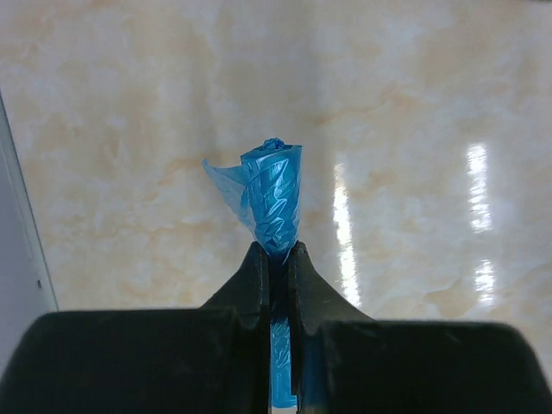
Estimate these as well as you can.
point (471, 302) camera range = 25.4 centimetres
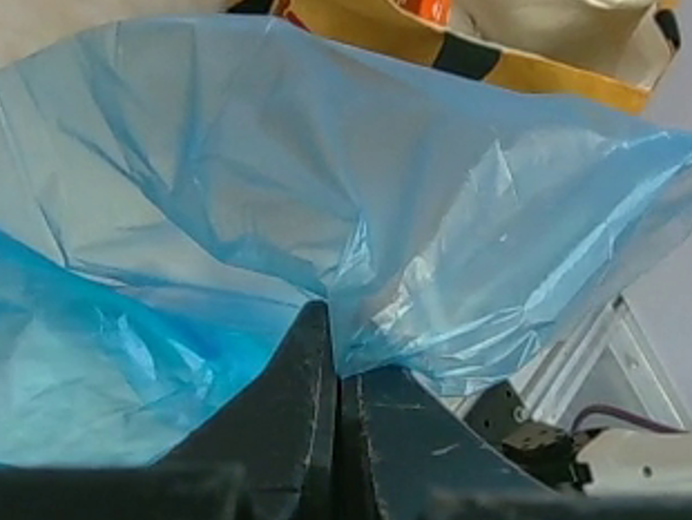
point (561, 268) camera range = 13.4 centimetres
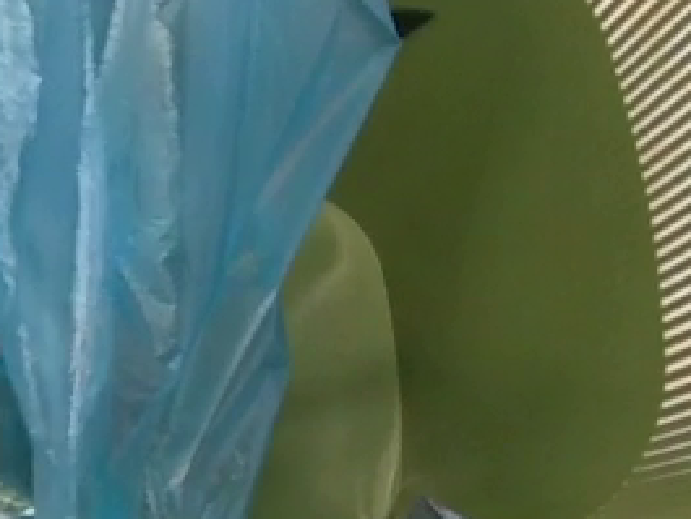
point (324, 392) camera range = 48.7 centimetres
